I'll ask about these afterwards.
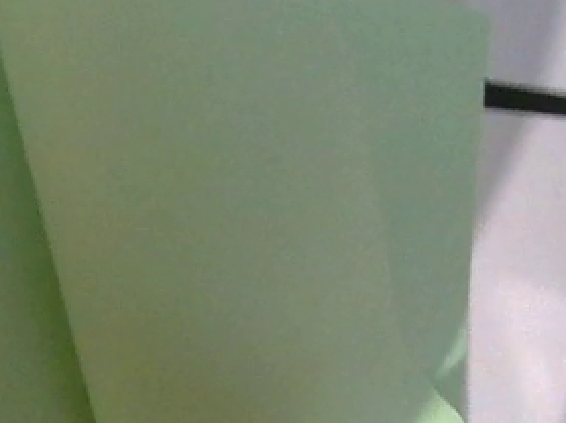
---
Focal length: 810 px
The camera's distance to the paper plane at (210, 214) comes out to 0.08 m.
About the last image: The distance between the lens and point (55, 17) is 0.07 m.
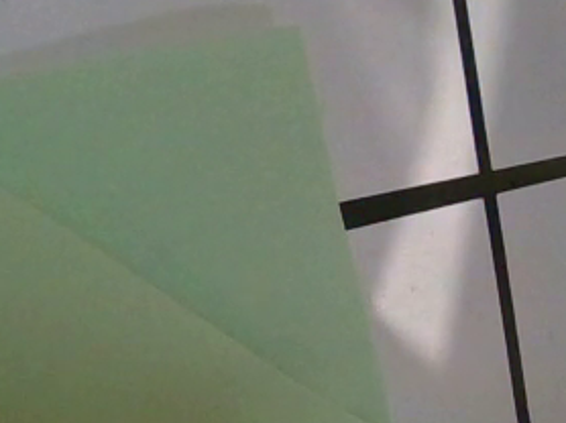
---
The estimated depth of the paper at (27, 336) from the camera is 0.08 m.
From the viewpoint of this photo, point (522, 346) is 0.14 m away.
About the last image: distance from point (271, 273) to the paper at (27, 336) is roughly 0.03 m
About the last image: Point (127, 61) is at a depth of 0.09 m.
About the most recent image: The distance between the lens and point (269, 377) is 0.10 m.
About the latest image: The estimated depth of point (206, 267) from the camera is 0.09 m.
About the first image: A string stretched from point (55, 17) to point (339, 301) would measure 0.05 m.
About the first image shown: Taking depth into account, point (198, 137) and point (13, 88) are 0.02 m apart.
